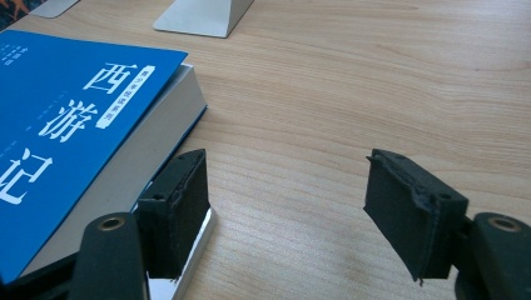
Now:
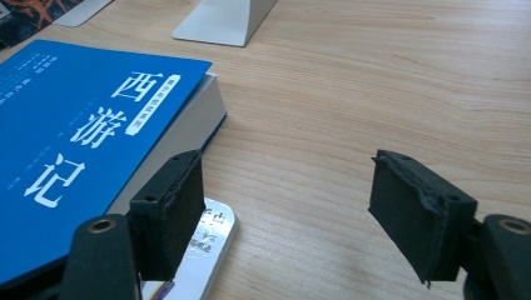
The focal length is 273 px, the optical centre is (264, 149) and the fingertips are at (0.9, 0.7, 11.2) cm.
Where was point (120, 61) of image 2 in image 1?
[93, 52]
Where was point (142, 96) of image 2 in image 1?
[114, 88]
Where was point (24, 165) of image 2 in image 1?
out of view
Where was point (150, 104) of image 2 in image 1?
[123, 96]
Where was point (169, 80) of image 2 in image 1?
[143, 71]
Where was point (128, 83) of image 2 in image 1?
[101, 74]
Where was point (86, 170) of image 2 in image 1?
[53, 165]
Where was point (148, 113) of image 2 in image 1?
[120, 105]
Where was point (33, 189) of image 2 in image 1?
out of view
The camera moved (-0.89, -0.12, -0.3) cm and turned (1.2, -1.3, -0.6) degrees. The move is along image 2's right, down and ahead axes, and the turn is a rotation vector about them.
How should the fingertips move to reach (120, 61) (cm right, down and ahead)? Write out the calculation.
In image 1: (93, 52)
Lens distortion: small, but the shift is too small to rely on once the turn is undone
Estimated depth ≈ 17.7 cm
Right of the camera = (x − centre x) × depth ÷ focal length = (120 − 264) × 17.7 ÷ 273 = -9.3 cm
Down from the camera = (y − centre y) × depth ÷ focal length = (61 − 149) × 17.7 ÷ 273 = -5.7 cm
From the fingertips = (right, down, depth) − fingertips = (-9.3, -5.7, 17.7) − (0.9, 0.7, 11.2) = (-10.2, -6.4, 6.5) cm
If I closed now, would that point be between the fingertips? no
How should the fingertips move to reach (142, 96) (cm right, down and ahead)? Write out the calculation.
In image 1: (114, 88)
Lens distortion: small
Corrected for the turn = (114, 88) rotated by (-1.2, 1.3, 0.6) degrees = (123, 93)
Parallax in x = 123 − 142 = -19 px
Pixels from centre = 123 − 264 = -141 px
Depth = (focal length × move right − pixels from centre × move ahead) ÷ parallax = (273 × (-0.89) − (-141) × (-0.3)) ÷ (-19) = (-242.97 − 42.3) ÷ (-19) = -285.27 ÷ (-19) = 15.0 cm
Right of the camera = (x − centre x) × depth ÷ focal length = (142 − 264) × 15.0 ÷ 273 = -6.7 cm
Down from the camera = (y − centre y) × depth ÷ focal length = (96 − 149) × 15.0 ÷ 273 = -2.9 cm
From the fingertips = (right, down, depth) − fingertips = (-6.7, -2.9, 15.0) − (0.9, 0.7, 11.2) = (-7.6, -3.6, 3.8) cm
If I closed now, would that point be between the fingertips? no
